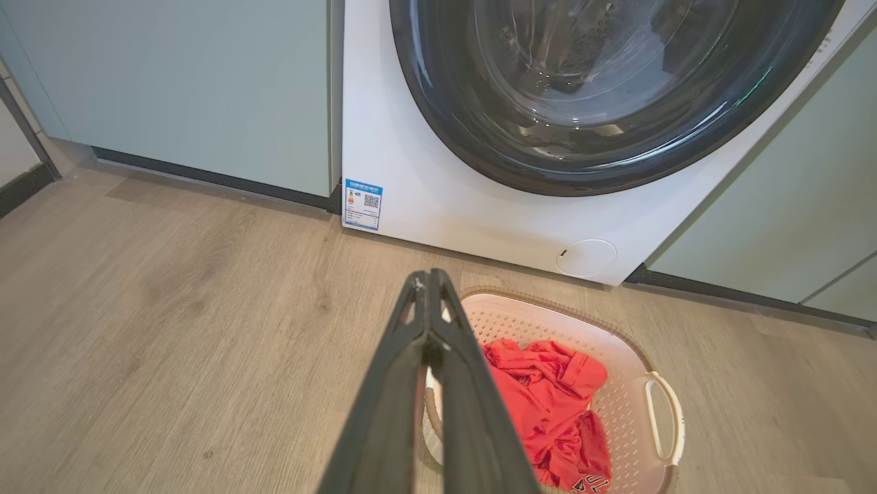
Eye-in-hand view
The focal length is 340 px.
need width of the label seen at column 364, row 196
Reply in plain English. Answer: A gripper closing on the label seen at column 364, row 196 needs an opening of about 2.6 inches.
How far does the laundry basket seen at column 519, row 318 lie from the point of view of this shot? Reply in plain English. Answer: The camera's distance to the laundry basket seen at column 519, row 318 comes out to 19.7 inches.
